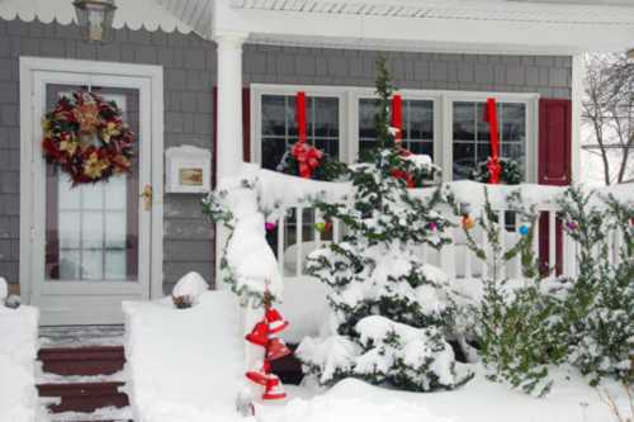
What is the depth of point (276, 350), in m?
4.148
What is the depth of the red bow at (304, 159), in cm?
665.2
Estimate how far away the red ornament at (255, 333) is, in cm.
411.3
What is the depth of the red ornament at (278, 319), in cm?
416.0
